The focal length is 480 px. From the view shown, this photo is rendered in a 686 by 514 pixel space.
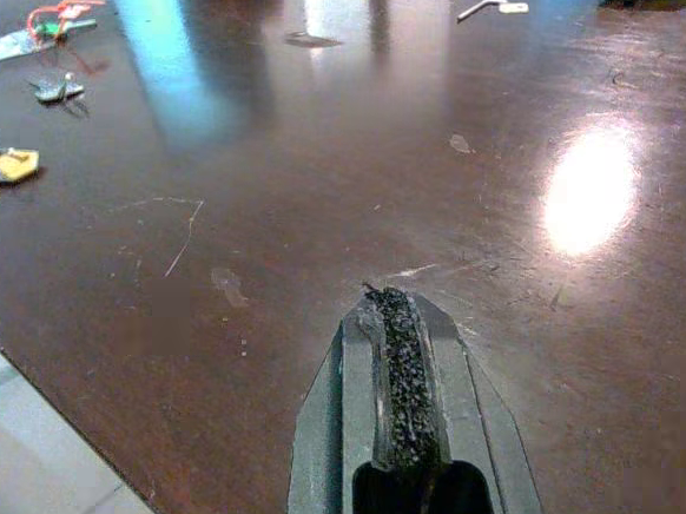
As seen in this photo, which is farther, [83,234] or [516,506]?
[83,234]

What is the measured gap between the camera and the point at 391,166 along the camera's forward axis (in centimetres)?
20.7

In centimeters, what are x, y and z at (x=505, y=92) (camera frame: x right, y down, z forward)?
(8.7, -8.8, 25.4)

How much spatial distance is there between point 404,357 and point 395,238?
94 millimetres

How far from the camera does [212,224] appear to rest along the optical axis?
0.187 metres

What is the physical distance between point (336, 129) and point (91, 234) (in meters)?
0.122

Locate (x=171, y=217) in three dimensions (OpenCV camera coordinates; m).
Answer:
(-0.070, -0.016, 0.194)

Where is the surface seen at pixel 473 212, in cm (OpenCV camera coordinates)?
(4.9, -1.6, 17.8)

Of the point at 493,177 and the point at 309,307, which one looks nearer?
the point at 309,307

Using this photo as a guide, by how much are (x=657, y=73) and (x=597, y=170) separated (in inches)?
4.51

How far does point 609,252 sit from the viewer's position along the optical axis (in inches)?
6.13

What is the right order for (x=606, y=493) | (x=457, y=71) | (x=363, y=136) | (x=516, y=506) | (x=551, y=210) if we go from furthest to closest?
(x=457, y=71)
(x=363, y=136)
(x=551, y=210)
(x=606, y=493)
(x=516, y=506)

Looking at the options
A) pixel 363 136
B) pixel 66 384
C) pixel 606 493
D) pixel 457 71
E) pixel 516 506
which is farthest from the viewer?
pixel 457 71

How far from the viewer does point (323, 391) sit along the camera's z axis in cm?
7.8

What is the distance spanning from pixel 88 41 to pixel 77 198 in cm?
24.8

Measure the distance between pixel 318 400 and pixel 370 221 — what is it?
11.1 centimetres

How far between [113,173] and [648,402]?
8.86 inches

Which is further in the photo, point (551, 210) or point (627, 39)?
point (627, 39)

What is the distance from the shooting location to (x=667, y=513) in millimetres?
98

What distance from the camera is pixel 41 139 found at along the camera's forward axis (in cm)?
25.6

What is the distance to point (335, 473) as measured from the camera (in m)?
0.064

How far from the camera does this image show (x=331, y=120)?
245 mm

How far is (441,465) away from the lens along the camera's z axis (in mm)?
66
